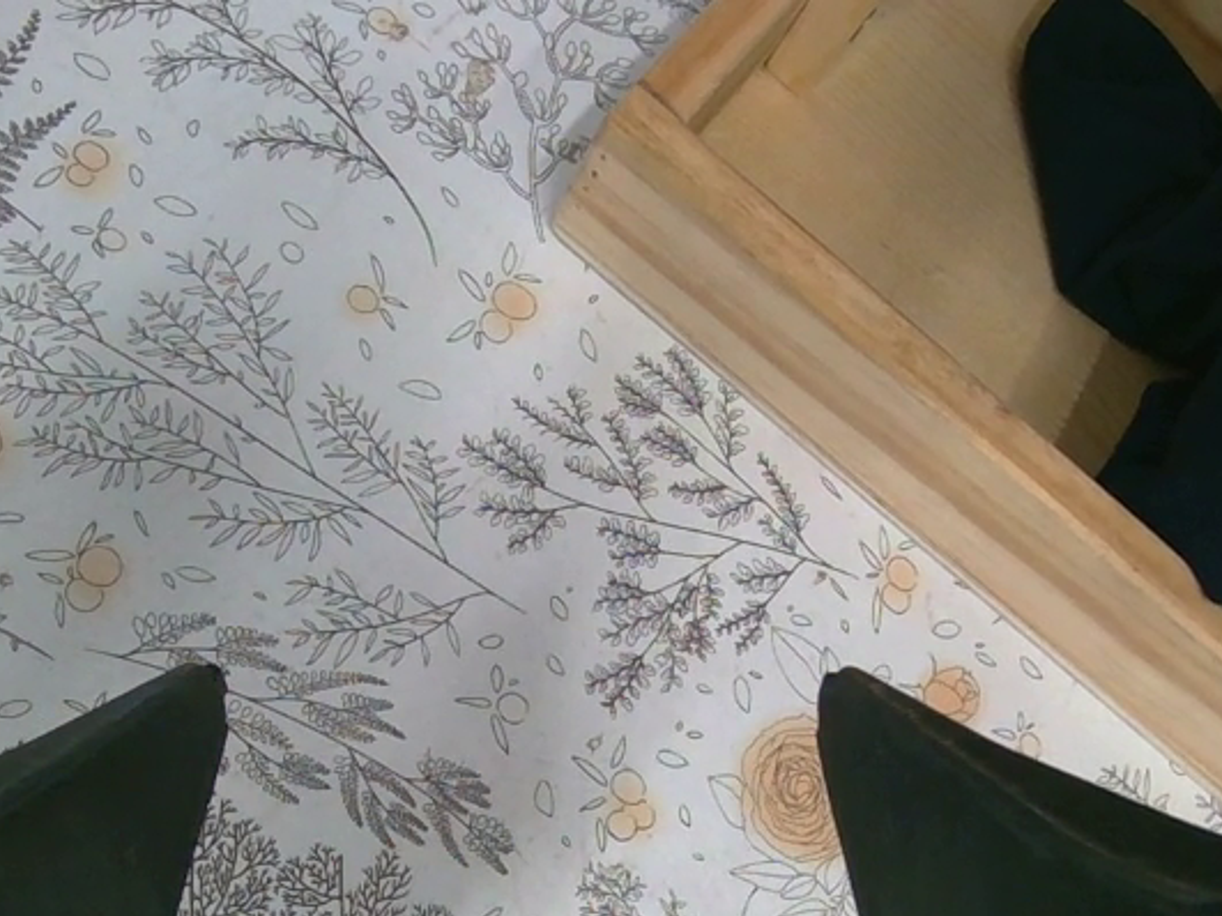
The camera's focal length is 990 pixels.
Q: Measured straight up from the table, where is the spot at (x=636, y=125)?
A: It's 52 mm up.
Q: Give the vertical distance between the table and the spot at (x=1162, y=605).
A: Its height is 49 mm.
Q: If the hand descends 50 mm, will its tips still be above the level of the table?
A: yes
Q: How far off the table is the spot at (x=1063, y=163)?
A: It's 16 mm up.
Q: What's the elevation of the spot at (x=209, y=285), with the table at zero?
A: It's 0 mm up.
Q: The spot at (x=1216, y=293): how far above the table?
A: Its height is 36 mm.
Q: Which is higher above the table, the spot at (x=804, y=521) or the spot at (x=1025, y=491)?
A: The spot at (x=1025, y=491) is higher.
